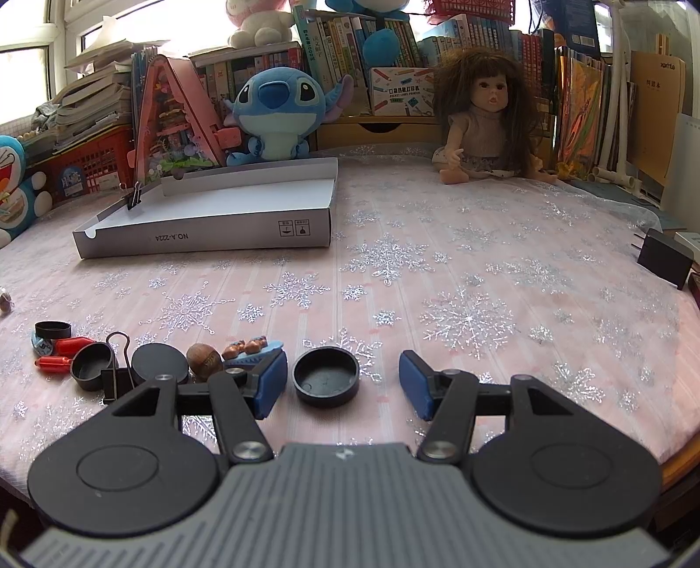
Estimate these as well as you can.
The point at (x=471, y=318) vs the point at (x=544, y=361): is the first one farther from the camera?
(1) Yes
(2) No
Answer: (1) Yes
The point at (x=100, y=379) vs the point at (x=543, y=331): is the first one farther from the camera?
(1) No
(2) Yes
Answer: (1) No
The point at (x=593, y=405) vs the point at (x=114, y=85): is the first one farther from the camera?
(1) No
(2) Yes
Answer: (1) No
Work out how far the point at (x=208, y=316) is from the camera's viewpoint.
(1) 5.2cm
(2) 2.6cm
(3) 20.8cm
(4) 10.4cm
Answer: (3) 20.8cm
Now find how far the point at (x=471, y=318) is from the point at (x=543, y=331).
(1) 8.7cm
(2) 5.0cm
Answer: (2) 5.0cm
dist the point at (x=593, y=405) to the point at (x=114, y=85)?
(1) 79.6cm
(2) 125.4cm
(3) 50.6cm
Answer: (1) 79.6cm
